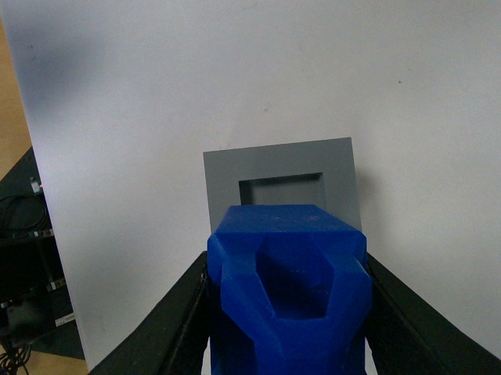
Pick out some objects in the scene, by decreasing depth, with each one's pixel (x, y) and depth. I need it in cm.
1. black cable: [7, 231]; 90.5 cm
2. black electronic device: [34, 298]; 75.1 cm

